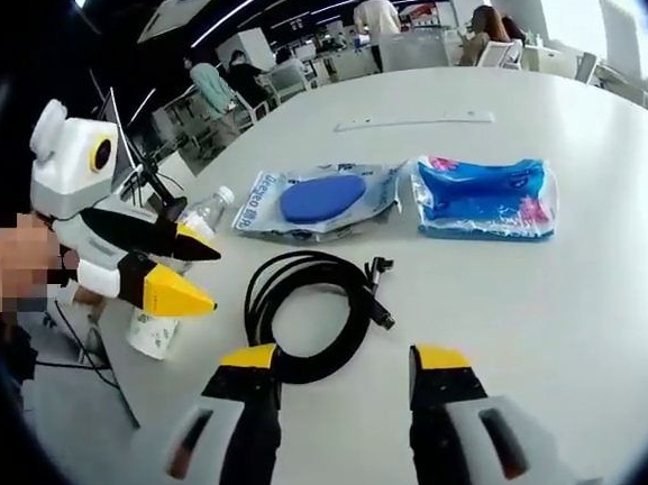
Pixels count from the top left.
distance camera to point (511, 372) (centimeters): 9.5
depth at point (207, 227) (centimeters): 30.5
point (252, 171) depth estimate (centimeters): 44.3
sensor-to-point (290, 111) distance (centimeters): 72.2
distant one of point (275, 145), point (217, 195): point (275, 145)
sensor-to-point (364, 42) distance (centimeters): 231.2
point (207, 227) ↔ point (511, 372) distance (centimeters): 36.4
